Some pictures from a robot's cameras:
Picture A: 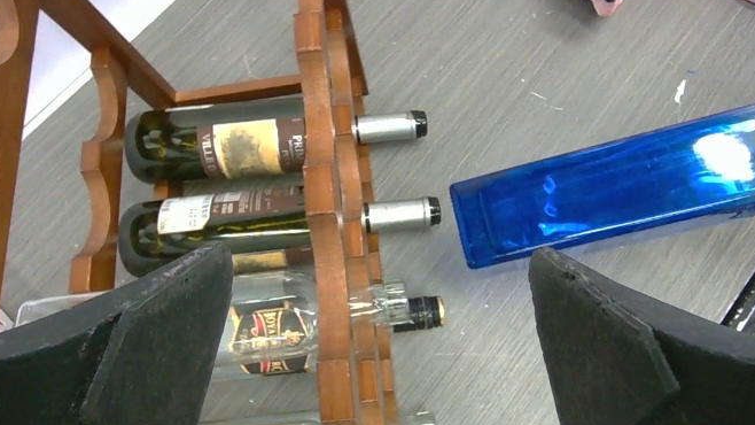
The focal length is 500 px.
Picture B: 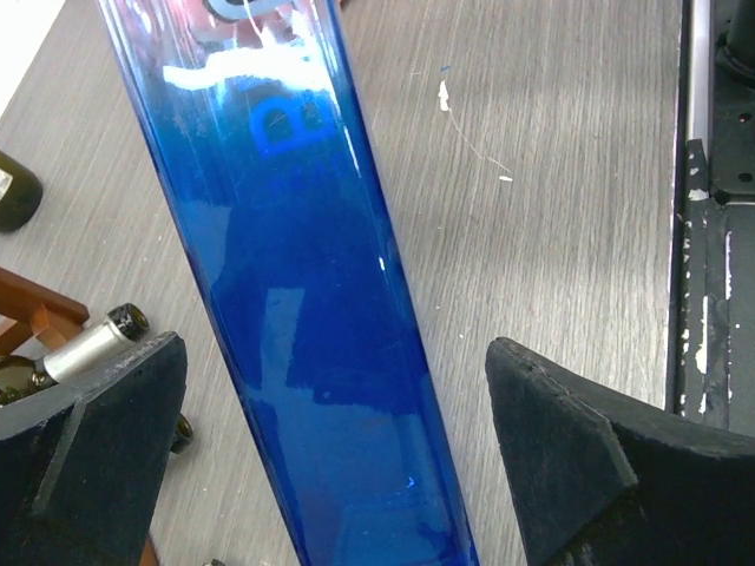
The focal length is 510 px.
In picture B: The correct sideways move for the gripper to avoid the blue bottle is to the right.
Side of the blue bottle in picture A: right.
